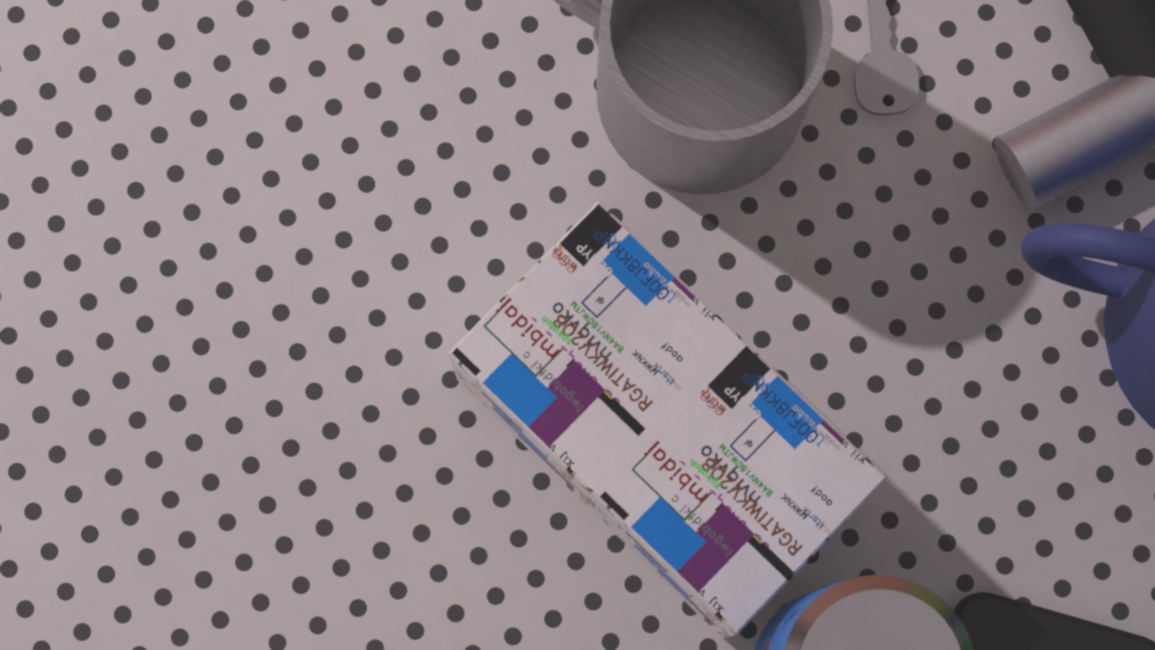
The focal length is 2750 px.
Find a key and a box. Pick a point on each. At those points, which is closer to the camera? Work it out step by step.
Key: at (884, 69), depth ≈ 89.6 cm
Box: at (663, 421), depth ≈ 80.8 cm
Compare the depths: 80.8 < 89.6
Closer to the camera: box
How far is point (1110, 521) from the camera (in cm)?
88.1
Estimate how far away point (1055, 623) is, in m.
0.869
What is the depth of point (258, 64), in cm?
89.9
